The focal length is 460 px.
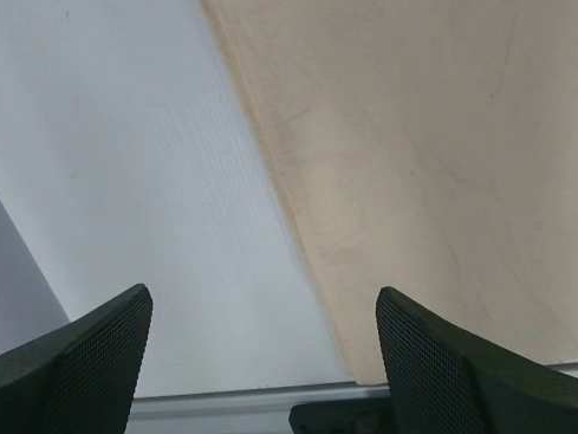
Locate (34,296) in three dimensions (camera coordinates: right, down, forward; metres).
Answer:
(-0.211, 0.066, 0.370)

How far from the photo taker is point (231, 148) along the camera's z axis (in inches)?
10.90

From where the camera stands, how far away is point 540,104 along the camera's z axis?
23.4 centimetres

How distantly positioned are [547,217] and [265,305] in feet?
0.597

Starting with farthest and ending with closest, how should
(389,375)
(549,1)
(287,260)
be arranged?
(287,260), (549,1), (389,375)

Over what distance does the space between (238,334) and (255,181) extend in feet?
0.407

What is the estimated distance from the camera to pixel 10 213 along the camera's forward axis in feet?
1.102

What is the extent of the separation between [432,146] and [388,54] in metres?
0.054

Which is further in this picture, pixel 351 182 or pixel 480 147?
pixel 351 182

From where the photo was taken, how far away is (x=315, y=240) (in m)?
0.292

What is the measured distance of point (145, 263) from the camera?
0.329m

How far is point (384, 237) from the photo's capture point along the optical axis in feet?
0.923

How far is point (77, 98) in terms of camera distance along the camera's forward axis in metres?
0.284

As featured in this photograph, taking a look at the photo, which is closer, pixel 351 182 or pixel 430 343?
pixel 430 343

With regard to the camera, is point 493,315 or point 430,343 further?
point 493,315

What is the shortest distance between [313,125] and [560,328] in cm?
19.4

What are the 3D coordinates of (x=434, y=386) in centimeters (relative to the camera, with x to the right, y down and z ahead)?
(3.1, 3.6, 9.7)

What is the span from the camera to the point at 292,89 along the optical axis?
0.832 ft

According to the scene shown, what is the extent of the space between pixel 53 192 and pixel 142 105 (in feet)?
0.333

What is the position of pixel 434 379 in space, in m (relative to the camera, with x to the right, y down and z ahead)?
(0.031, 0.034, 0.097)

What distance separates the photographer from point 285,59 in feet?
0.813

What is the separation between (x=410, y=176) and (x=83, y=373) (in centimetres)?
21.1

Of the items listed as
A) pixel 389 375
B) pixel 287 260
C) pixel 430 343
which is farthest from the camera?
pixel 287 260
